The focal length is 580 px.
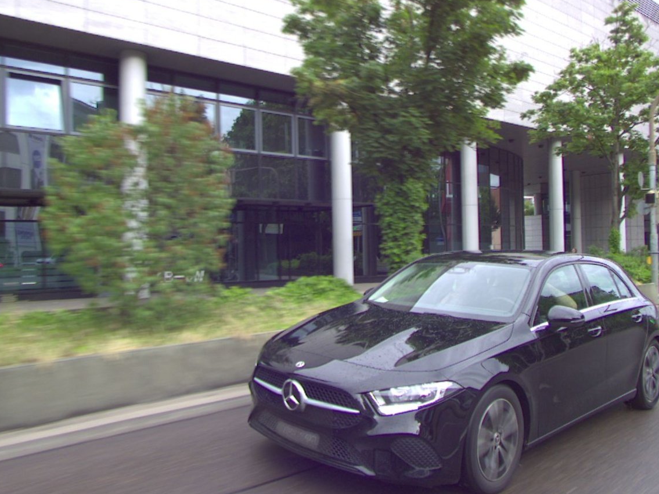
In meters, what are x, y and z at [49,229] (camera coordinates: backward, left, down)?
(-6.67, 3.34, -0.20)

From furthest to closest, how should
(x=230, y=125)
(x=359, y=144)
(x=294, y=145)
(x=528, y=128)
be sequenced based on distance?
1. (x=528, y=128)
2. (x=230, y=125)
3. (x=294, y=145)
4. (x=359, y=144)

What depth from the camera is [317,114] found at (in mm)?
14403

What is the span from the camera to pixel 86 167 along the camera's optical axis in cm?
761

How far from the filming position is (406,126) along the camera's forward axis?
11484mm

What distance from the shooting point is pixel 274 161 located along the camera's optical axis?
18763 millimetres

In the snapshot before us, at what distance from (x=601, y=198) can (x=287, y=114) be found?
119 feet

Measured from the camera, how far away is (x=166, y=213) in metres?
7.41

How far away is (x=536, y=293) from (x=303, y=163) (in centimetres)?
1563

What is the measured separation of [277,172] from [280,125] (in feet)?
12.6

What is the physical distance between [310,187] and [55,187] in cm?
1266

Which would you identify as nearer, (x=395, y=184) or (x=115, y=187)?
(x=115, y=187)

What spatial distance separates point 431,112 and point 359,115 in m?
1.76

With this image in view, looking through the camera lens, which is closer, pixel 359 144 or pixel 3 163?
pixel 359 144

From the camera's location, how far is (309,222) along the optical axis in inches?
891

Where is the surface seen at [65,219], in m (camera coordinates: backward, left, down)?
(-6.71, 3.16, -0.31)

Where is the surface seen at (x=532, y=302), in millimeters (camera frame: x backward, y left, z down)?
(-4285, -1460, 385)

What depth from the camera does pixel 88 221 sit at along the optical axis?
661cm

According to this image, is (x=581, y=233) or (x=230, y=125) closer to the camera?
(x=230, y=125)

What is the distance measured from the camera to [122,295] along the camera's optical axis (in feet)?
25.9

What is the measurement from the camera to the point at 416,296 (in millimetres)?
5255

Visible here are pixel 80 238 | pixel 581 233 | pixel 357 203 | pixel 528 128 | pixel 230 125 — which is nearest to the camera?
pixel 80 238

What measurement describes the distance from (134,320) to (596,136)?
767 inches
